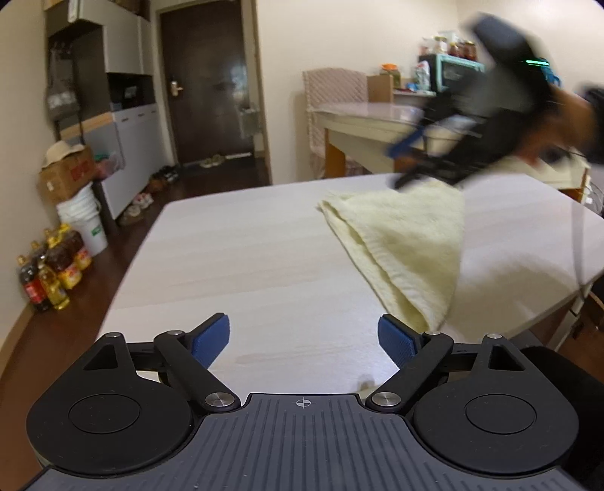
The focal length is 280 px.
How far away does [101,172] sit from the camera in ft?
5.280

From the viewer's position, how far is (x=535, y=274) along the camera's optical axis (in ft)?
0.731

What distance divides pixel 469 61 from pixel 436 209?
1935 mm

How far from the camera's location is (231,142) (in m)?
3.154

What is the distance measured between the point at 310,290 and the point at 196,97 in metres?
3.413

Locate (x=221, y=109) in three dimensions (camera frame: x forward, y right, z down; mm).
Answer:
(2932, -948, -1626)

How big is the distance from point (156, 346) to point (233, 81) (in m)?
3.412

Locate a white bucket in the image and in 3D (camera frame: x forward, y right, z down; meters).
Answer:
(85,223), at (1.438, -1.414, -0.165)

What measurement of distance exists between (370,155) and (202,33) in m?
3.151

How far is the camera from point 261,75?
1.629 metres

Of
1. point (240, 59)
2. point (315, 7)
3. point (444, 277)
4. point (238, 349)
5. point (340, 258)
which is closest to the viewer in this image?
point (238, 349)

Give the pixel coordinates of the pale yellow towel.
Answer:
(408, 241)

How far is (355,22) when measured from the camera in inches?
57.95

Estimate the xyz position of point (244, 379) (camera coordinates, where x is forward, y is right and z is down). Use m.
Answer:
(0.166, -0.038, 0.084)

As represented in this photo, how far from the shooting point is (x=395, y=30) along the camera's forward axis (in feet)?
4.967

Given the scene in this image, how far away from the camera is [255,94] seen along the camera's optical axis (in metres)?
2.678

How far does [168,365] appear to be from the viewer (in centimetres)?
7.4

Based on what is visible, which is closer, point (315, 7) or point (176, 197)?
point (315, 7)

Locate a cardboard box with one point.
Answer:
(63, 174)

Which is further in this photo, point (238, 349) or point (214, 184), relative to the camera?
point (214, 184)
